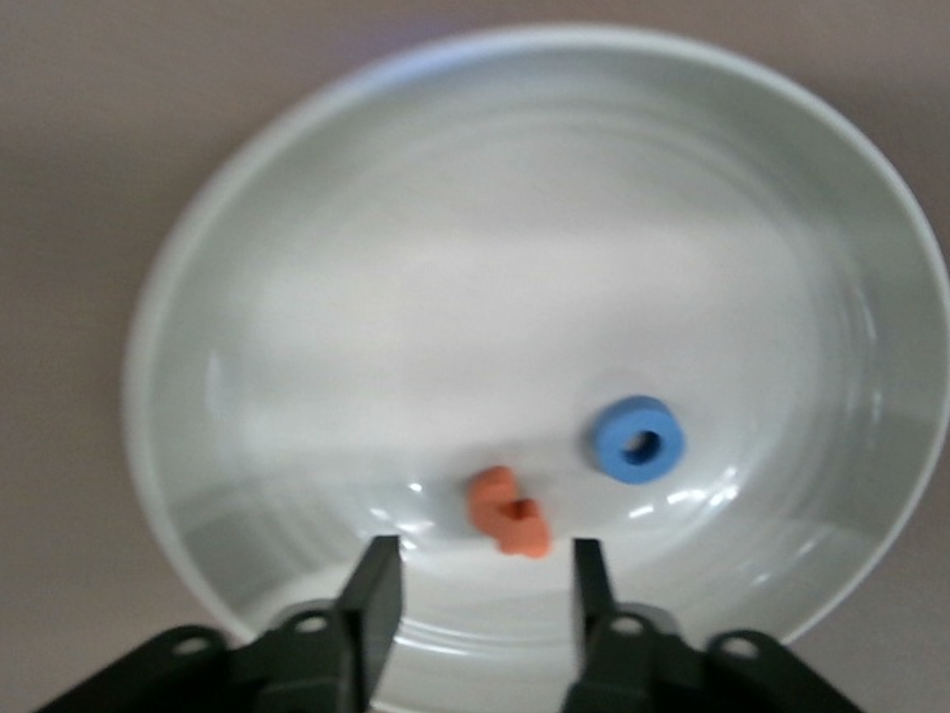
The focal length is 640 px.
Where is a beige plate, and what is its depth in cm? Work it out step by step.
Pixel: (297, 240)
Opposite edges: (144, 508), (931, 230)
Size in the image = sqrt((931 - 144)^2 + (508 - 230)^2) = 835 px
True size ≈ 19.0 cm
Distance from the camera = focal length * true size / size in the image = 640 * 19.0 / 835 = 14.6 cm
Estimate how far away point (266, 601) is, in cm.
17.6
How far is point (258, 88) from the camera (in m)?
0.138
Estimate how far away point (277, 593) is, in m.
0.179
